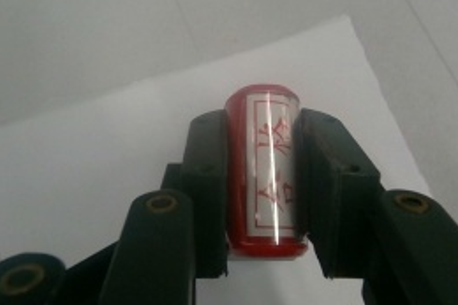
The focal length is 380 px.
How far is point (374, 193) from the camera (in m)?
0.07
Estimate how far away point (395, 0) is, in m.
0.16
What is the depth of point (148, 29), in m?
0.15
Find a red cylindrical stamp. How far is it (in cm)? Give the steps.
Pixel: (263, 104)
Edges: (264, 85), (267, 256)
Size in pixels = √((267 - 264)² + (256 - 85)²) = 171 px
True size ≈ 4.1 cm
Depth = focal length × true size / size in pixels = 380 × 4.1 / 171 = 9.1 cm
